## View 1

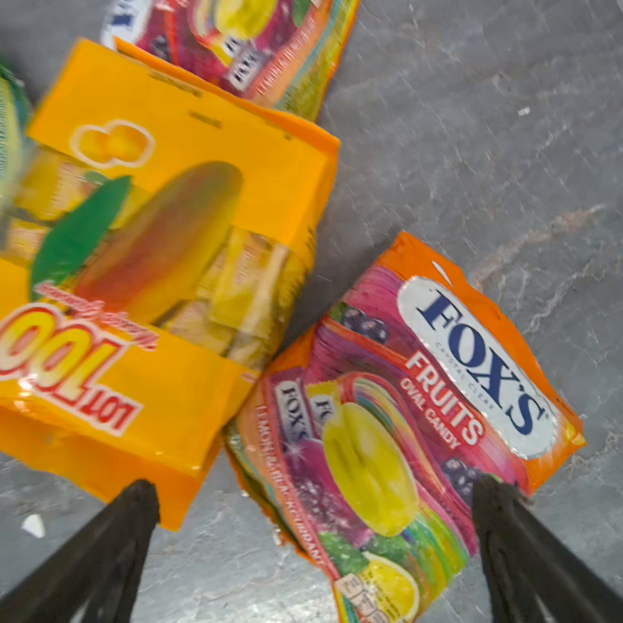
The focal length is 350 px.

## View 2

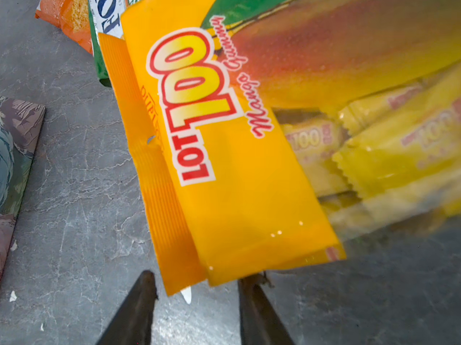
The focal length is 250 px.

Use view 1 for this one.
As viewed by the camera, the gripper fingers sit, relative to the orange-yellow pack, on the right.
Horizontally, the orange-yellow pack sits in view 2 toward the right.
